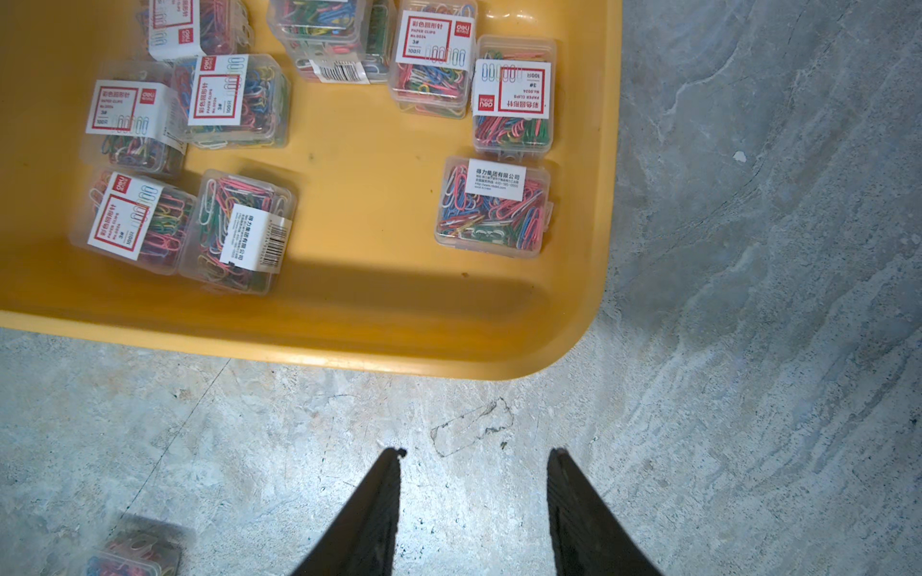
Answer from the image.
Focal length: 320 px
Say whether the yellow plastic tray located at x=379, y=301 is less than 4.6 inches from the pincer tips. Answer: No.
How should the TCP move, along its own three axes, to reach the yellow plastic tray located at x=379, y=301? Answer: Left by 2.5 inches / down by 0.9 inches / forward by 5.2 inches.
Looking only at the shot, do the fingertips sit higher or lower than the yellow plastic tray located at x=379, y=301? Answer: Lower.
